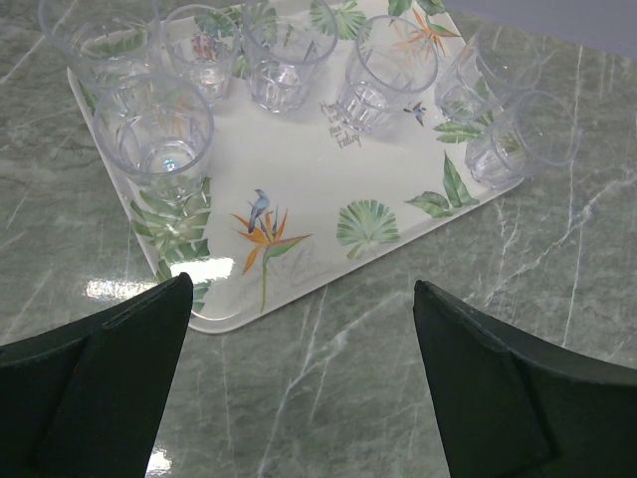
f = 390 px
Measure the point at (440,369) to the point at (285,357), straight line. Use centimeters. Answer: 26.4
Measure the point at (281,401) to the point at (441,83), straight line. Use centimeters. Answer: 40.7
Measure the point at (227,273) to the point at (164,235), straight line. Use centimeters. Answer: 6.6
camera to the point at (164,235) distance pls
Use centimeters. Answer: 35.4
